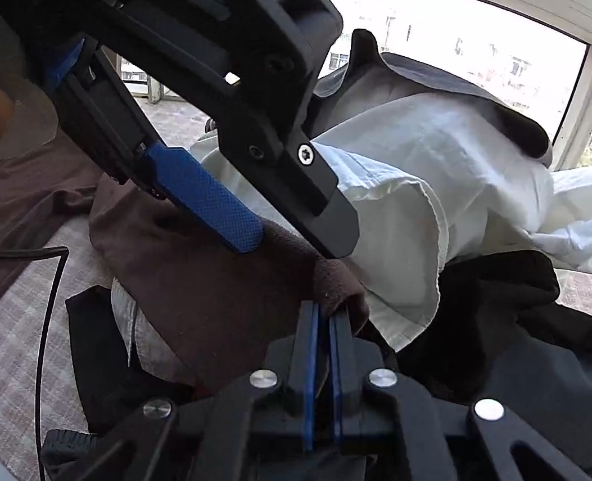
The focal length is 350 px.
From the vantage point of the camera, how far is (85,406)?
8.65 inches

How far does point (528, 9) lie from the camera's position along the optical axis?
39.9 centimetres

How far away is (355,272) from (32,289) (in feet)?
1.13

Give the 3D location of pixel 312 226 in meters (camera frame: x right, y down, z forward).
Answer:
(0.005, -0.005, 0.116)

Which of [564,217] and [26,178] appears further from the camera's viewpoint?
[26,178]

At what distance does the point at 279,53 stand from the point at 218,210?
0.10 metres

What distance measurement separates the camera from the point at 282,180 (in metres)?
0.10

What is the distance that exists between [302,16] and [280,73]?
0.049 feet

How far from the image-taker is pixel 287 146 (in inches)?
3.65

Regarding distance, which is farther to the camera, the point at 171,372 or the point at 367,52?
the point at 171,372

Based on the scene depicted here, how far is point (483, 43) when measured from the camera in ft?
1.67

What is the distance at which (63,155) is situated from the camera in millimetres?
475

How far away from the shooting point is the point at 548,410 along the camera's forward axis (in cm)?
15.5

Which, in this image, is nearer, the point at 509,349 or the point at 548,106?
the point at 509,349

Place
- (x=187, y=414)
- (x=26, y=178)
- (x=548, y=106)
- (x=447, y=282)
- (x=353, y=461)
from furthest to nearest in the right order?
(x=548, y=106) > (x=26, y=178) > (x=447, y=282) > (x=353, y=461) > (x=187, y=414)

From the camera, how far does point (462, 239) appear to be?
0.21m

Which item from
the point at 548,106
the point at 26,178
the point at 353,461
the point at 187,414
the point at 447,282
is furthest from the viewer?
the point at 548,106

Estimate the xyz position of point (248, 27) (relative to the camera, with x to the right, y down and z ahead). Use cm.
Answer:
(-1.1, -4.5, 6.3)

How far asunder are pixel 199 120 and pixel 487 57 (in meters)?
0.57

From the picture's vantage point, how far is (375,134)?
181 millimetres

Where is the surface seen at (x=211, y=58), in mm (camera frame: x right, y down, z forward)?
(-23, -47, 80)

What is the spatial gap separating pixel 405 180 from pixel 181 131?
20.57 inches

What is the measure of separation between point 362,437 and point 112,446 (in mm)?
53
